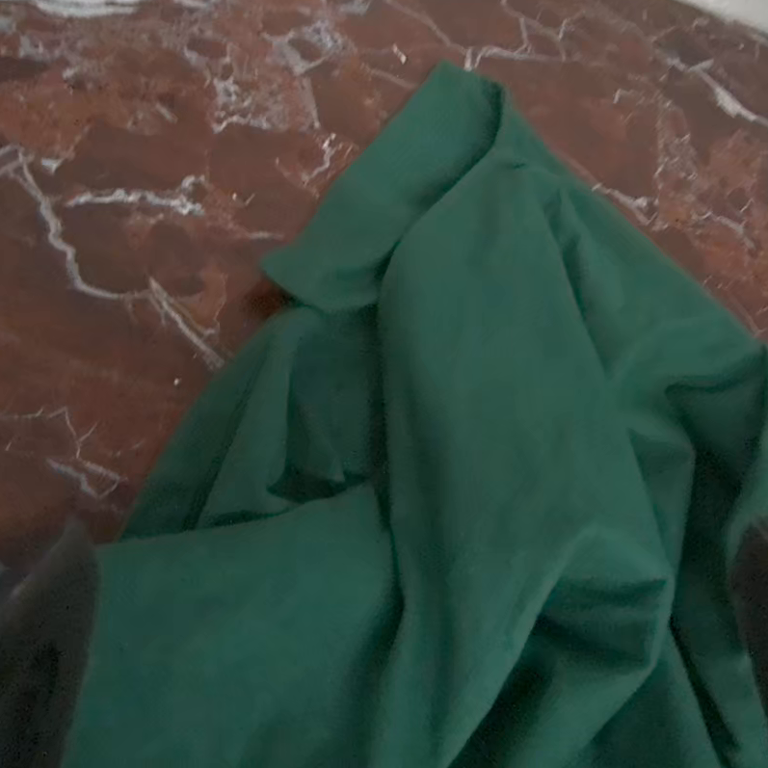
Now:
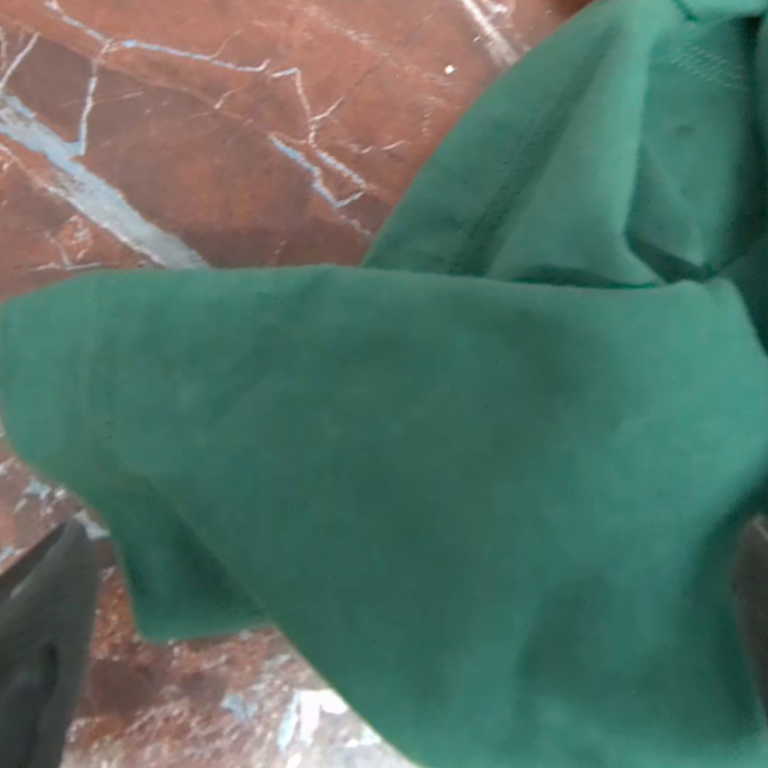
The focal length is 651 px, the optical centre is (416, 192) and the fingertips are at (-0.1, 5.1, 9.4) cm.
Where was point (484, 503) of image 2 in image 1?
[201, 682]
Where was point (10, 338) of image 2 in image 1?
out of view
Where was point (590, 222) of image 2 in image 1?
[252, 478]
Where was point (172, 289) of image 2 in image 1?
out of view
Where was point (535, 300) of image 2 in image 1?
[219, 537]
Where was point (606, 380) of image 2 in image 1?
[271, 577]
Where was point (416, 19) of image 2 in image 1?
[151, 352]
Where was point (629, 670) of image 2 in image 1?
[300, 767]
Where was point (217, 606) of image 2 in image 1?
out of view
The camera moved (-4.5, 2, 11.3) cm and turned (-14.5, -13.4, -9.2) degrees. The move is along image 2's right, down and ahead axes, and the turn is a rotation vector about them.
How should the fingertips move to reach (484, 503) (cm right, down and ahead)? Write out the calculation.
Same point in image 1: (201, 682)
Lens distortion: small
With the camera's turn undone = (201, 682) rotated by (14.5, 13.4, 9.2) degrees = (327, 423)
Disparity in x = 327 − 484 = -157 px
Pixels from centre = 327 − 416 = -89 px
Depth = (focal length × move right − pixels from centre × move ahead) ÷ disparity = (651 × (-4.5) − (-89) × 11.3) ÷ (-157) = (-2929.5 − (-1005.7)) ÷ (-157) = -1923.8 ÷ (-157) = 12.3 cm
Right of the camera ≈ 1.3 cm
Down from the camera ≈ 5.5 cm
From the fingertips = (right, down, depth) − fingertips = (1.3, 5.5, 12.3) − (-0.1, 5.1, 9.4) = (1.4, 0.4, 2.9) cm
Would closing now pinch that exact spot? no
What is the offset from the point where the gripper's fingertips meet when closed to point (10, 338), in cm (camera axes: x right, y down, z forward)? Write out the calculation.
Same point in image 1: out of view, so can't triangulate
Depth by eye ≈ 11.8 cm
Right of the camera ≈ -7.4 cm
Down from the camera ≈ 2.5 cm
From the fingertips = (right, down, depth) − fingertips = (-7.4, 2.5, 11.8) − (-0.1, 5.1, 9.4) = (-7.3, -2.6, 2.4) cm
Would closing now pinch that exact spot? no
